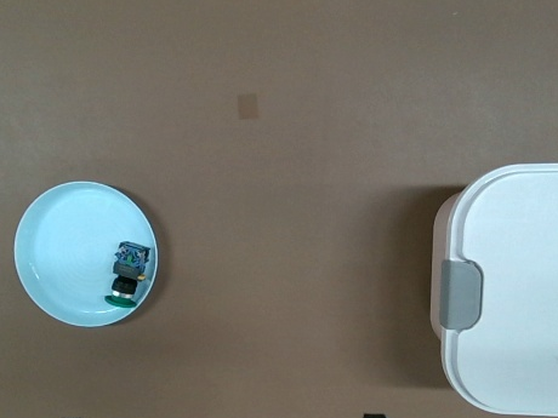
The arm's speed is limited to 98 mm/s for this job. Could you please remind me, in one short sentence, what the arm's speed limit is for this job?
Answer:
The arm's speed limit is 98 mm/s.
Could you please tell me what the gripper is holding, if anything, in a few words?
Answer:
Nothing visible
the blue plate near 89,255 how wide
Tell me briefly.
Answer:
18.5 cm
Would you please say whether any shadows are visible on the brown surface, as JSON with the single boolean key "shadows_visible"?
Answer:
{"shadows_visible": true}
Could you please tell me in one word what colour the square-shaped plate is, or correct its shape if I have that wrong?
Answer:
Round
